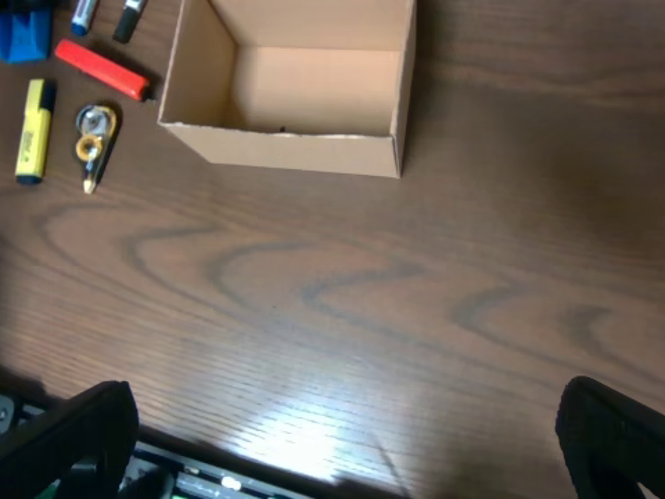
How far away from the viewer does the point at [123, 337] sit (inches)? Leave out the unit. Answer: 17.5
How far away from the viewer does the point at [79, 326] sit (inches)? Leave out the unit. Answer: 17.9
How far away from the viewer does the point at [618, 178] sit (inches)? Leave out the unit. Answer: 15.1
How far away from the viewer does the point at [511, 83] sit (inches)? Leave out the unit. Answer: 16.3
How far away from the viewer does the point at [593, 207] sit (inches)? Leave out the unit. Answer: 15.1
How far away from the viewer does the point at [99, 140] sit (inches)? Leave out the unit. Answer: 18.5
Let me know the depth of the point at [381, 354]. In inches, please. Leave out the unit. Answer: 15.6
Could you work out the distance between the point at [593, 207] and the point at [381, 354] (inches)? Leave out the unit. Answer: 8.9
